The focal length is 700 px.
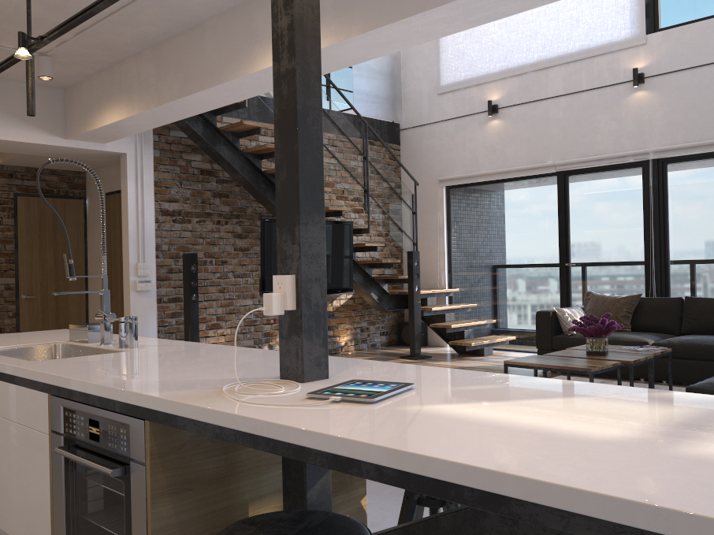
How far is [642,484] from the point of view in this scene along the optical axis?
97 centimetres

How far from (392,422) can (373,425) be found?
0.15 feet

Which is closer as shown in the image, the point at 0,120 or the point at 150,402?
the point at 150,402

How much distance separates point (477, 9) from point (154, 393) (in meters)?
2.42

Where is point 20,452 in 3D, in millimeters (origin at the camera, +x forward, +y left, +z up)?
(2408, 1167, -643)

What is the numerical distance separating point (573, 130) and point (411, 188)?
2324 millimetres

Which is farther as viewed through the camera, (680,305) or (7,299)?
(7,299)

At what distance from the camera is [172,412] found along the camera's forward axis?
169cm

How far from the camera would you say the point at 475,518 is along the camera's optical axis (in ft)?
4.95

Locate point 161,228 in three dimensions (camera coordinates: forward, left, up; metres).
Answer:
(6.78, 1.90, 0.38)

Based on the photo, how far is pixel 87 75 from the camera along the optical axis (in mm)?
5718

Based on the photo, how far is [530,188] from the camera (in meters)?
8.08

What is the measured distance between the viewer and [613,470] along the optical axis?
1034 millimetres

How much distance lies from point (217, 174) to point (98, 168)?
155 cm

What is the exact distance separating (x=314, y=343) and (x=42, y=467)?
1.08m

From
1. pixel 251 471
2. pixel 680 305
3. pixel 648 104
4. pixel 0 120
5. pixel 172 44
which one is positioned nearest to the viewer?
pixel 251 471

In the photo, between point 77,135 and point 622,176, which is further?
point 622,176

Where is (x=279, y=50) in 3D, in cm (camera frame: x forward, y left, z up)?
(195, 22, 60)

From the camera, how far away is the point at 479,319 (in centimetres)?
850

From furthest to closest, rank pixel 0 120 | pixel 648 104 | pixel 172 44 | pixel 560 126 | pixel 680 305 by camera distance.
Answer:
pixel 560 126 > pixel 648 104 > pixel 680 305 > pixel 0 120 > pixel 172 44

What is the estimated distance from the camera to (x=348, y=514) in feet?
7.53

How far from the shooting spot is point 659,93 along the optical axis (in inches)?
275

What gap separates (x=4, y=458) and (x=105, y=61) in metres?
3.72
